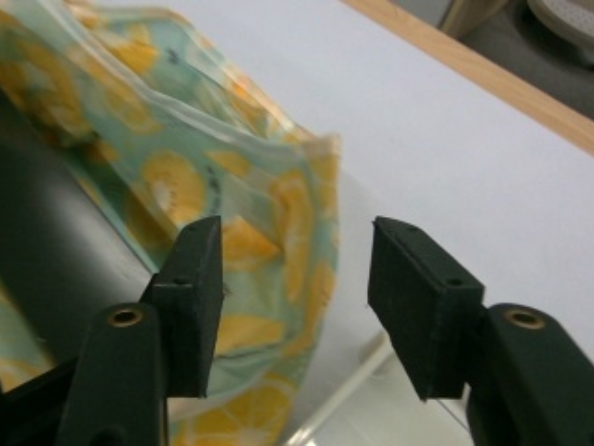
I want to know how far point (528, 249) is from the camera. No need to be exact.
273 millimeters
I need to know if the box at pixel (28, 214) is closer than 400 millimeters to the camera. (Y/N)
Y
I'm trying to figure out if point (353, 99) or point (88, 199) is closer to the camera. Which?
Point (88, 199)
distance camera point (142, 329)
No need to be exact.
63 millimeters
From this vantage point, how far off is point (426, 93)? No need to be exact.
340 millimeters
Which one is deeper in the image, point (420, 210) or point (470, 132)?
Point (470, 132)
If you measured straight from the box at pixel (28, 214) to point (420, 210) with a ruler, what would you get? No need to be exact.
226 millimeters
